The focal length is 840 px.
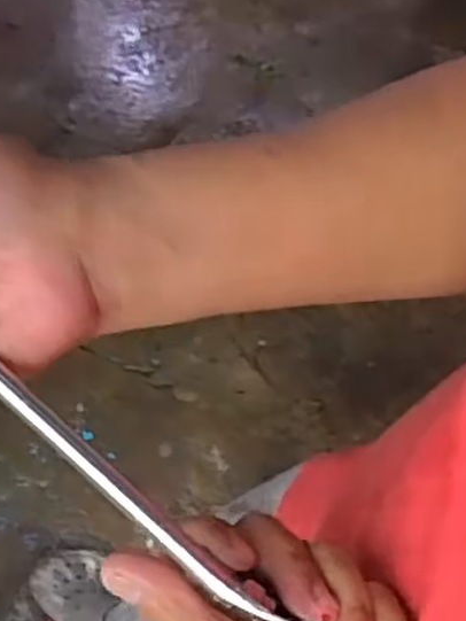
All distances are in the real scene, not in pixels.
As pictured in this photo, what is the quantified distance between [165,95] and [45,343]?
1815 millimetres

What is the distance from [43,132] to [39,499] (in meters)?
0.881

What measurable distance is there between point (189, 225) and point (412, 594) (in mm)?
156

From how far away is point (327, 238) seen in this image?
1.124 feet

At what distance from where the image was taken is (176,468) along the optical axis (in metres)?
1.481

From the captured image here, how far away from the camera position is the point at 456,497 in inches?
11.74

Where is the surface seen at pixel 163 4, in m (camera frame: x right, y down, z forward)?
(-0.186, -0.798, 2.227)

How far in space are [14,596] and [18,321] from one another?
1.189 m

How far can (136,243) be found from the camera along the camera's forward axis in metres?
0.300

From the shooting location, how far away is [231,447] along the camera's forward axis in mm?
1516

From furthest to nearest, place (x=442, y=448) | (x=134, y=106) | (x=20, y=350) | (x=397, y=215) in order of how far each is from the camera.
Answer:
(x=134, y=106)
(x=397, y=215)
(x=442, y=448)
(x=20, y=350)

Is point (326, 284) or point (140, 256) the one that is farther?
point (326, 284)

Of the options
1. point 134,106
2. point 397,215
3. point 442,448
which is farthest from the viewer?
point 134,106

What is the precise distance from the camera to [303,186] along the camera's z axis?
329 mm

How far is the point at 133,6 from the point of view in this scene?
7.335 ft

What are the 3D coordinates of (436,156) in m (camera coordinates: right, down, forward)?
(0.079, -0.060, 0.344)

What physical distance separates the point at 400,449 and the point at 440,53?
2.230 m

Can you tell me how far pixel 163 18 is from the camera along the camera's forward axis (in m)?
2.198

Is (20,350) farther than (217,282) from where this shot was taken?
No

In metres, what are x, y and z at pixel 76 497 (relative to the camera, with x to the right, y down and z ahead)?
(-0.275, 0.328, 1.429)

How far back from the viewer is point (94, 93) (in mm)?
1996

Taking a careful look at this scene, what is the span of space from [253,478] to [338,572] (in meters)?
1.232

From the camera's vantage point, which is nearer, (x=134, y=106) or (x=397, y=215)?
(x=397, y=215)
